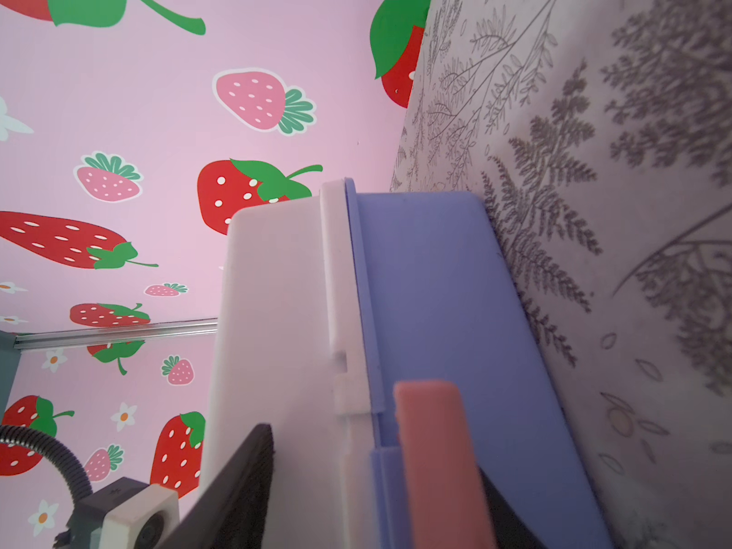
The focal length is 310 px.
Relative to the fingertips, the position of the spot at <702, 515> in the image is lower.
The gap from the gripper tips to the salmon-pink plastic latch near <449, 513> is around 1.8 in.
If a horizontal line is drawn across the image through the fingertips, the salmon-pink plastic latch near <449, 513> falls below it.
